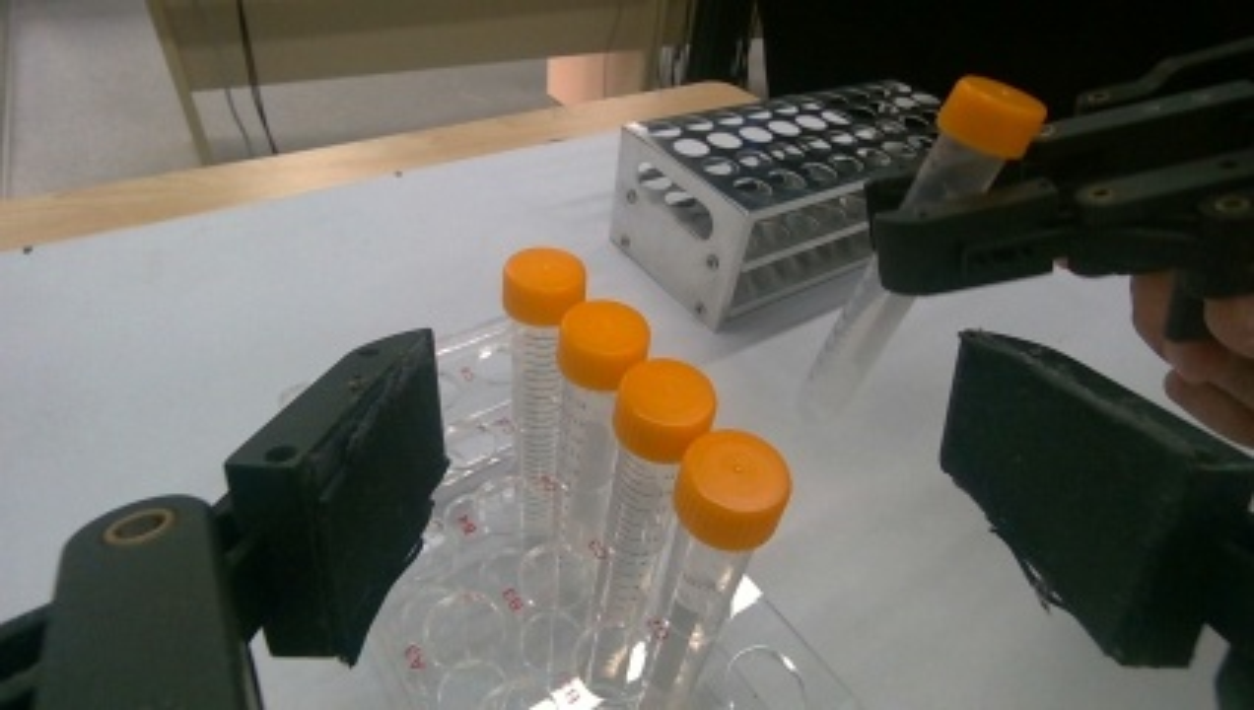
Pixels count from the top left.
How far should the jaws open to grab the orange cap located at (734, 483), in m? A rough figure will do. 0.02 metres
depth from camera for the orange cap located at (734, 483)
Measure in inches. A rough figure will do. It's about 5 inches away.
